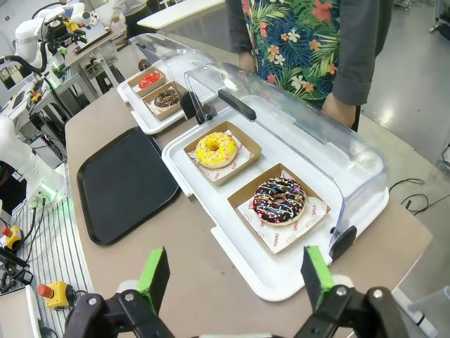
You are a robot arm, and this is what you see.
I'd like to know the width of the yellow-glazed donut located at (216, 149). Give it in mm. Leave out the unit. 93
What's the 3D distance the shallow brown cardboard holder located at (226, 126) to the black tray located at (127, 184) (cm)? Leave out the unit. 29.0
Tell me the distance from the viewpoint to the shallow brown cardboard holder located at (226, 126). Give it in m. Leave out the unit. 0.613
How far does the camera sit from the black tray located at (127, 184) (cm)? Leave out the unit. 61.6
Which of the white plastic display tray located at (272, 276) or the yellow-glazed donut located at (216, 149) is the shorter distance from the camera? white plastic display tray
